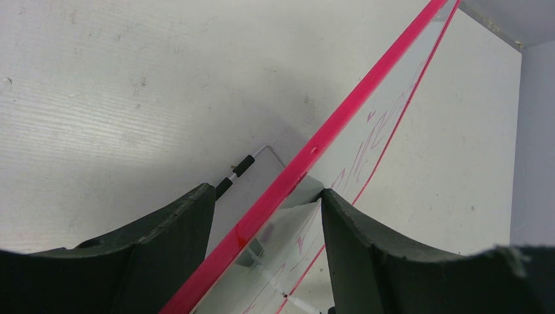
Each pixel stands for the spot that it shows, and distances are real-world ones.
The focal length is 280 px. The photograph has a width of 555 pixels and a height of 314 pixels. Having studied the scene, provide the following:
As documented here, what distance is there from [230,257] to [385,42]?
0.453 m

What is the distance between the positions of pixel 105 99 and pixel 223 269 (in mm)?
232

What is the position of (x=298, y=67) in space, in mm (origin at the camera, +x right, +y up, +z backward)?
(29, 118, -358)

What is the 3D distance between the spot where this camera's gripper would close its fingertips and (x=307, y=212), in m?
0.025

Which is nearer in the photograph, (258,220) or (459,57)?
(258,220)

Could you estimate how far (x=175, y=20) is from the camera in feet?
0.928

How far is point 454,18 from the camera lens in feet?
1.777

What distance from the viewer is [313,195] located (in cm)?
14.3

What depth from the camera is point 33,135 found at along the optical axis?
8.94 inches

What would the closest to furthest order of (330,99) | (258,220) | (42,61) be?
(258,220) → (42,61) → (330,99)

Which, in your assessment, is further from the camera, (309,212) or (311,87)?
(311,87)

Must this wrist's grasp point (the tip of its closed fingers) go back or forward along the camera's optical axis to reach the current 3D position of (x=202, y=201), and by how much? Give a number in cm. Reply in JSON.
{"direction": "back", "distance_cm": 2.4}

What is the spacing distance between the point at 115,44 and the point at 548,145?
883mm

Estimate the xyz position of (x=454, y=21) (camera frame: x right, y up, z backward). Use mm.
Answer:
(346, 270, -542)

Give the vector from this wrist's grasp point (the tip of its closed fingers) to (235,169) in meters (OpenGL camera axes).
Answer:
(-0.039, 0.007, -0.166)

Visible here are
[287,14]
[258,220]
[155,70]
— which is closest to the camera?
[258,220]

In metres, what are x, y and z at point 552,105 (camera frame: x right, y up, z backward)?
(0.652, 0.130, -0.661)

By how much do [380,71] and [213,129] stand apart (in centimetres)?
21.8

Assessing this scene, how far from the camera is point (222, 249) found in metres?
0.090

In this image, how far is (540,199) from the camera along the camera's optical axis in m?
0.653

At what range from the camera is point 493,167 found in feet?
2.046

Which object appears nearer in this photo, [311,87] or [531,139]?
[311,87]

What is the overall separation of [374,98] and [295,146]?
22.6cm

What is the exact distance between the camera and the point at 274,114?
0.341 metres

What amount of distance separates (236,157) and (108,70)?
0.148 m

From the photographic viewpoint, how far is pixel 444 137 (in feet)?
1.723

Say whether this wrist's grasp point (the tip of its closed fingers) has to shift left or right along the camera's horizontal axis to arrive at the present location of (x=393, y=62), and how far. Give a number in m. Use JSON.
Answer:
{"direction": "right", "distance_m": 0.055}
